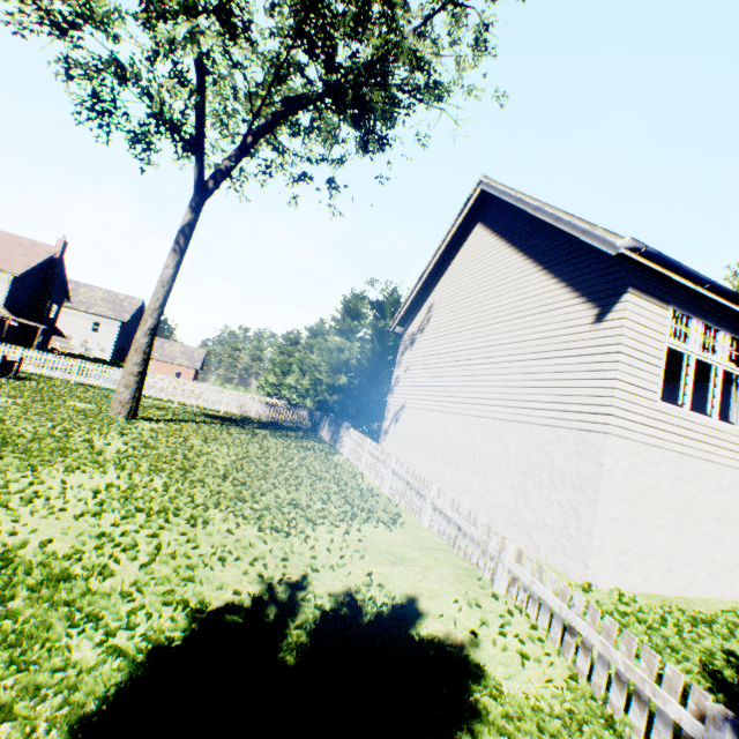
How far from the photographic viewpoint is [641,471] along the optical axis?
6.87m

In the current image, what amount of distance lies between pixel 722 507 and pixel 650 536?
87.3 inches

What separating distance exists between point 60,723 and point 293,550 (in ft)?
10.2

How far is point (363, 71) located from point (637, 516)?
16.7 metres

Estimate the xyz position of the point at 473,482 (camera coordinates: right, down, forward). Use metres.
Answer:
(2.71, 2.92, 9.59)

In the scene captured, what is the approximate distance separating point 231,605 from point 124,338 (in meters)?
59.9

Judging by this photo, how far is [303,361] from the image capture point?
43.8m

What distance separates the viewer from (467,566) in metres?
5.93

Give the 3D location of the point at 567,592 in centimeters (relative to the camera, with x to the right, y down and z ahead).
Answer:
(225, 254, 421)

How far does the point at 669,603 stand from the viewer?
256 inches

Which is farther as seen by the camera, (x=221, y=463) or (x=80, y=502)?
(x=221, y=463)

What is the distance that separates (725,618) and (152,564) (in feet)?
29.1

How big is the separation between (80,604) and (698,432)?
10.1m

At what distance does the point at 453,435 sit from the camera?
10969 millimetres

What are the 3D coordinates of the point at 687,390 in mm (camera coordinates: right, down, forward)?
(6433, 432, 7473)

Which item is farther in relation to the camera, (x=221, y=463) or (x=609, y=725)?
(x=221, y=463)

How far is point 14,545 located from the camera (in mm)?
3834

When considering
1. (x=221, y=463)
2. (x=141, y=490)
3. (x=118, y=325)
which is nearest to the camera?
(x=141, y=490)

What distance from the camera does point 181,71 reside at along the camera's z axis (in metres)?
12.6

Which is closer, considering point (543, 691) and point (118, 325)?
point (543, 691)

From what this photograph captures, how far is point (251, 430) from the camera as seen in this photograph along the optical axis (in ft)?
57.3

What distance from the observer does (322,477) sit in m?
10.0

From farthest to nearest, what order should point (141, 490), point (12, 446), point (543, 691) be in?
1. point (12, 446)
2. point (141, 490)
3. point (543, 691)
